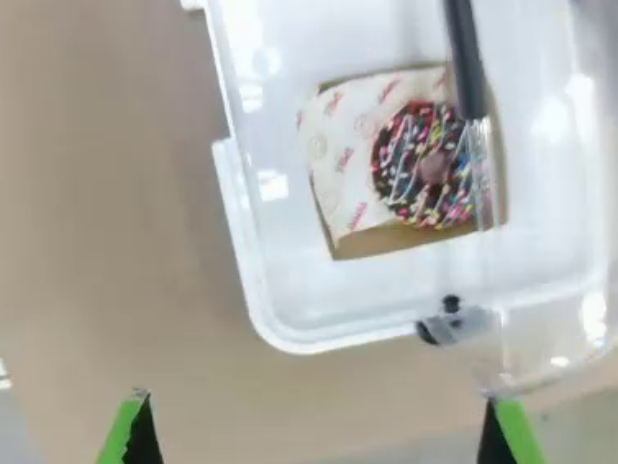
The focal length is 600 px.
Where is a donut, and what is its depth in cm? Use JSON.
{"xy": [422, 159], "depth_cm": 42.2}
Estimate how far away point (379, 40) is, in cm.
42.2
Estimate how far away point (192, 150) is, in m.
0.45
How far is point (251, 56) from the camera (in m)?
0.42
